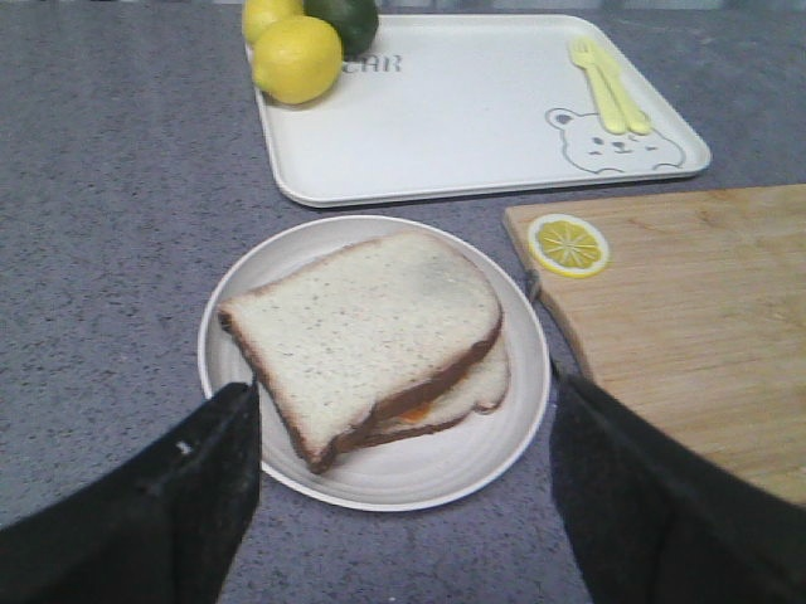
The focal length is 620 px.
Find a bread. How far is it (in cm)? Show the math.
Position in the image: (368, 332)
Opposite edges: (267, 390), (477, 266)
Apparent span = sqrt((477 - 267)**2 + (390 - 266)**2) = 244 px
Physical span ~ 13.9 cm
Distance from the camera = focal length * physical span / apparent span = 620 * 13.9 / 244 = 35.3 cm
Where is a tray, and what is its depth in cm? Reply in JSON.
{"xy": [462, 103], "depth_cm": 57.3}
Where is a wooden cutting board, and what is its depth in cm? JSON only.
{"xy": [689, 327], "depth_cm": 40.6}
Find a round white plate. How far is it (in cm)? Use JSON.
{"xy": [430, 471], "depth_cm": 33.0}
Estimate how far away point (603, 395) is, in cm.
10.1
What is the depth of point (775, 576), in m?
0.061
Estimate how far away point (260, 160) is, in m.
0.485
